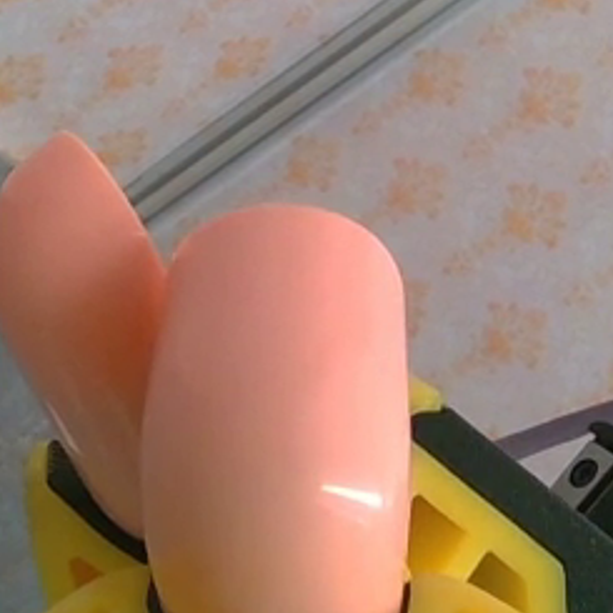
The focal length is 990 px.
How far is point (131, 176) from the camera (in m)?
0.846
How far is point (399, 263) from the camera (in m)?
0.776
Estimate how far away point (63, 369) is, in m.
0.092
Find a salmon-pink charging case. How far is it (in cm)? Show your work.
Pixel: (278, 379)
Edges: (143, 509), (409, 509)
Size in the image = 409 − 143 = 266 px
Actual size ≈ 2.0 cm
Distance from the camera = focal length × actual size ÷ size in the image = 990 × 2.0 ÷ 266 = 7.4 cm
